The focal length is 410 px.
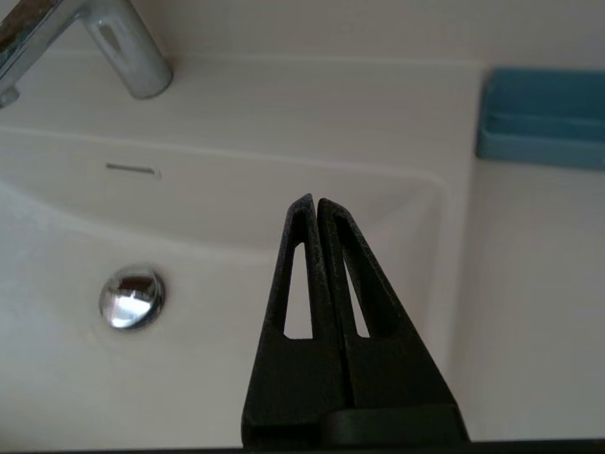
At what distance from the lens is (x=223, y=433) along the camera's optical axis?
33.5cm

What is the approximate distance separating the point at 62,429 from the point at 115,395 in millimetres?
56

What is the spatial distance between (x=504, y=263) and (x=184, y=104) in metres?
0.307

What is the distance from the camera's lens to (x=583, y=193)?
0.331 metres

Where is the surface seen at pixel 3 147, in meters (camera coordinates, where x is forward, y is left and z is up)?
(0.440, 0.335, 0.089)

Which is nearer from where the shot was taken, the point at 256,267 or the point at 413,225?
the point at 413,225

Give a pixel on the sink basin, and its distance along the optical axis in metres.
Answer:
[11, 353], 0.415 metres

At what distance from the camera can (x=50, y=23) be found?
0.283 meters

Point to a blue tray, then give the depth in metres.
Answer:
(564,120), 0.333 metres

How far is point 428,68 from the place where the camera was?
0.334m

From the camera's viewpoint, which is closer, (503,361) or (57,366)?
(503,361)

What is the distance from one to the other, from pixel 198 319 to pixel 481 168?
0.973 feet

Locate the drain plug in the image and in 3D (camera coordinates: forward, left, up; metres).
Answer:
[130, 297], at (0.415, 0.179, -0.074)

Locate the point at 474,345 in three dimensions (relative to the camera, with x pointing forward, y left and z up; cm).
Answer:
(29.9, -12.5, -8.7)

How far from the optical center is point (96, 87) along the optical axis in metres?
0.414

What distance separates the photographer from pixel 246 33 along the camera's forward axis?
0.363 meters

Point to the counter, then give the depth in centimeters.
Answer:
(578,303), 29.6 centimeters

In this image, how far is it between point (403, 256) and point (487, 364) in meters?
0.099

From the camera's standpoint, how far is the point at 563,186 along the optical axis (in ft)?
1.105

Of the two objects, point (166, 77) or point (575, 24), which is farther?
point (166, 77)

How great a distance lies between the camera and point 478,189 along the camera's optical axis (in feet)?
1.157
